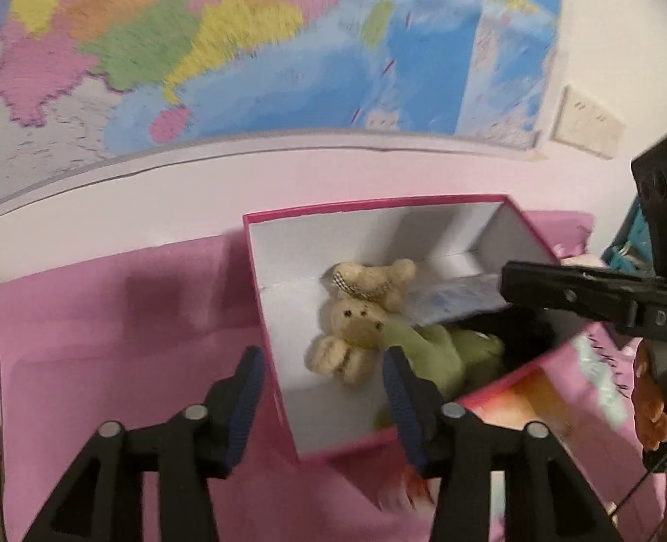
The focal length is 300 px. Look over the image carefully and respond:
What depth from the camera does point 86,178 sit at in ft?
0.634

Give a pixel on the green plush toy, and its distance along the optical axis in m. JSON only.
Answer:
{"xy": [442, 353], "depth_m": 0.196}

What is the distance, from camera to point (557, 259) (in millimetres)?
239

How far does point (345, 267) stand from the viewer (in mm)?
285

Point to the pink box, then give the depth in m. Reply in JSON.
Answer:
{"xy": [359, 207], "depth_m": 0.247}

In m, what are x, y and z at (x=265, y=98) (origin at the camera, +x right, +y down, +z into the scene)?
(-0.053, -0.138, 0.208)

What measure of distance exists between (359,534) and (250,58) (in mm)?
360

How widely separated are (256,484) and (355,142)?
298 mm

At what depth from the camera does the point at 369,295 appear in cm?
26.0

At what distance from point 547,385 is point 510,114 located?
28.8 cm

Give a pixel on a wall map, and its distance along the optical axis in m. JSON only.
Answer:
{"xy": [237, 55], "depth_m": 0.175}

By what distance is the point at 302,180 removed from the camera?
0.275 metres

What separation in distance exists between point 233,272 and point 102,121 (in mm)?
192

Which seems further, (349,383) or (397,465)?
(349,383)

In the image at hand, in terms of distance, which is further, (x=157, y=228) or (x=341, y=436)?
(x=157, y=228)

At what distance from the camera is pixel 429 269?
33.3 centimetres

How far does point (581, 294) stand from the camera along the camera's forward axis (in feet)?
0.366

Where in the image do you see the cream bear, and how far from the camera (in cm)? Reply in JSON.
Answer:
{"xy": [354, 324], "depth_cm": 24.1}

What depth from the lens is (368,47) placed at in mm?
196

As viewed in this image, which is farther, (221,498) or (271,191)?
(271,191)

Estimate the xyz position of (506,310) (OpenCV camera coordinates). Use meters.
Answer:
(0.158, 0.035, 0.240)
